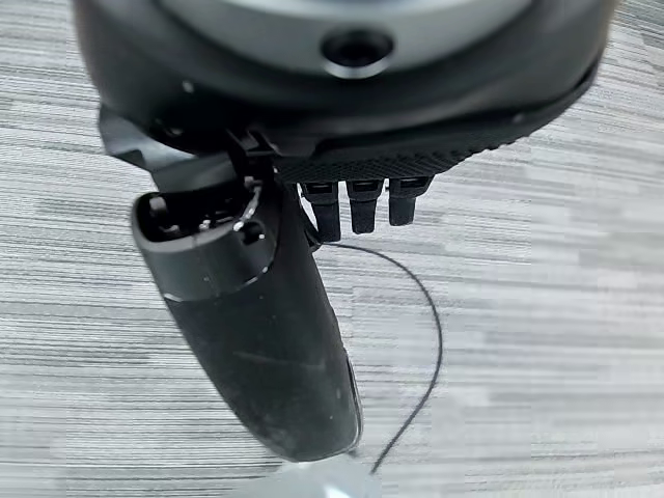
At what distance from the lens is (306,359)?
0.100 m

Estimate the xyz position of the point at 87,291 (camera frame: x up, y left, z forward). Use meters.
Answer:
(-0.068, 0.528, 0.679)

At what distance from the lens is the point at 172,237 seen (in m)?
0.073

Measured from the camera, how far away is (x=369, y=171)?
79 mm

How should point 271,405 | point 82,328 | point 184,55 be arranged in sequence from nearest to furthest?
point 184,55 < point 271,405 < point 82,328

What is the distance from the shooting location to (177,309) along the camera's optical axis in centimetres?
8.2

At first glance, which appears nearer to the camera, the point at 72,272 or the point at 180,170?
the point at 180,170

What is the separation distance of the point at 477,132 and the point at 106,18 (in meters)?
0.066

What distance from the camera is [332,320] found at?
0.110 metres

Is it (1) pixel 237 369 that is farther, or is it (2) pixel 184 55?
(1) pixel 237 369

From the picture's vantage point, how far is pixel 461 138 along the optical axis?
0.063 m

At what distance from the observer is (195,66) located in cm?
5.0

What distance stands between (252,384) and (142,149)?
7.3cm

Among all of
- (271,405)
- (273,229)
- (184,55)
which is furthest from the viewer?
(271,405)

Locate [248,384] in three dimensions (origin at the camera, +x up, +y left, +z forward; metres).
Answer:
(-0.040, 0.026, 0.099)

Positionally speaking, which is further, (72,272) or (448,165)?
(72,272)

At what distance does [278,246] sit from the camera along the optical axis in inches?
3.10

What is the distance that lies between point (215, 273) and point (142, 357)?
2.413 feet

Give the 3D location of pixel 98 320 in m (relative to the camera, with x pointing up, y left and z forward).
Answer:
(-0.130, 0.501, 0.673)

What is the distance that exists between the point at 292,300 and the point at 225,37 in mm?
61

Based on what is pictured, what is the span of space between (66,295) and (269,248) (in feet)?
2.678

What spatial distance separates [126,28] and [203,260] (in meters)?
0.043

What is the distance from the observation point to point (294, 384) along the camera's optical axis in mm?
103
